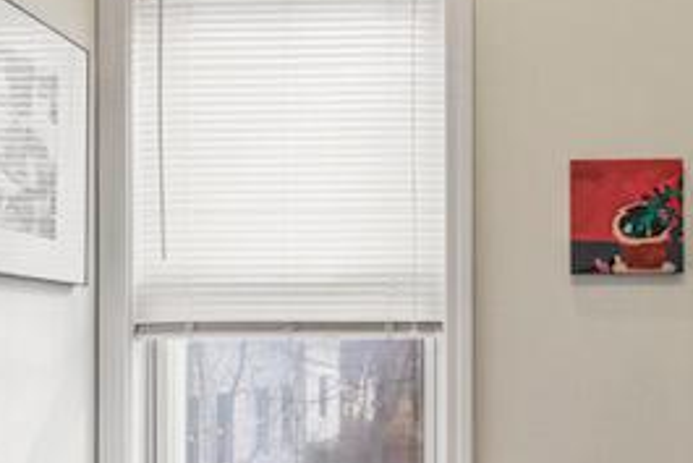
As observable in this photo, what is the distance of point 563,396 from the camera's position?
63.7 inches

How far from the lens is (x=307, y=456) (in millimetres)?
1837

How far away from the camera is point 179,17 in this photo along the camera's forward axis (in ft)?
6.47

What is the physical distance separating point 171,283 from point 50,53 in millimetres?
498

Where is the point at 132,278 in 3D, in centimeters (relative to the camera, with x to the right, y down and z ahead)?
(-45, 11, 190)

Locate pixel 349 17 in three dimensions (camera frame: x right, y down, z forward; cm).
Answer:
(2, -46, 188)

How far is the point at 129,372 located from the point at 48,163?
0.47 meters

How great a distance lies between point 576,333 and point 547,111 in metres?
0.48

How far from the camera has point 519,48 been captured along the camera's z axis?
68.6 inches

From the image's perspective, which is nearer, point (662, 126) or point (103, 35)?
point (662, 126)

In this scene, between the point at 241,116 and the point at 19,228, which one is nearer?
the point at 19,228

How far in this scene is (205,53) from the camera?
1950mm

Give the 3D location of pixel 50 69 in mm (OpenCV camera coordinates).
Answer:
(-532, -290, 1740)

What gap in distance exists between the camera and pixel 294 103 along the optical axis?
1.88 m

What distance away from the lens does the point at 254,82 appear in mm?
1909

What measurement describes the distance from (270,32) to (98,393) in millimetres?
871

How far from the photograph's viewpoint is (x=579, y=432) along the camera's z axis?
160 centimetres

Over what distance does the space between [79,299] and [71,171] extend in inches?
10.3

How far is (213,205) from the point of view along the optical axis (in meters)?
1.90

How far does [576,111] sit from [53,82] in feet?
3.36
